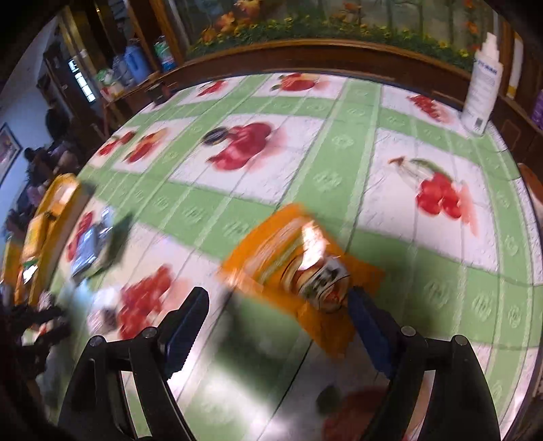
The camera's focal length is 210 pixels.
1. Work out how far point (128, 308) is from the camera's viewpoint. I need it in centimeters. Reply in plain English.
Relative to the camera, point (128, 308) sits at a depth of 13.7 cm.
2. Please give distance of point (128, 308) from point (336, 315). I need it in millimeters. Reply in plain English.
Straight-line distance, point (128, 308) to point (336, 315): 164 mm.
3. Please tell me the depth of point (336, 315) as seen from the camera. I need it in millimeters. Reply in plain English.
From the viewpoint of this photo, point (336, 315) is 109 mm away.
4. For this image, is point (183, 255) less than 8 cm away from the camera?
no
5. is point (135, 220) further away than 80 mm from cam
yes
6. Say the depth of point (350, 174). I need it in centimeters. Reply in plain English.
Seen from the camera, point (350, 174) lies at a depth of 16.4 cm.
